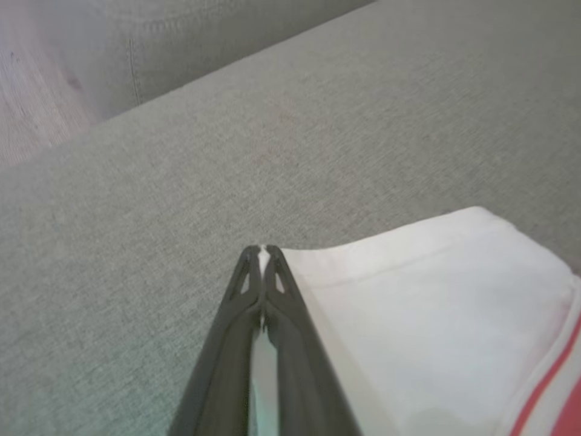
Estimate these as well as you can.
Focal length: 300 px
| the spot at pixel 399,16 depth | 24.1cm |
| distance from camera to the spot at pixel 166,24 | 27.2cm |
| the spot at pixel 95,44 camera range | 28.0cm |
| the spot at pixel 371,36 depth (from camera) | 22.4cm |
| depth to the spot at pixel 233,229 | 13.7cm |
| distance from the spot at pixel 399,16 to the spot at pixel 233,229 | 22.4cm |
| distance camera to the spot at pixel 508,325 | 11.9cm |
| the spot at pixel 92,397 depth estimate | 10.0cm |
